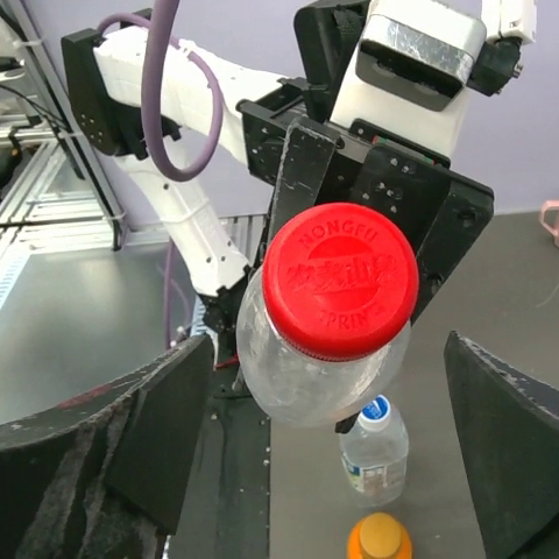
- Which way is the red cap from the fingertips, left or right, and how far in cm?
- I'd say 0.3 centimeters to the right.
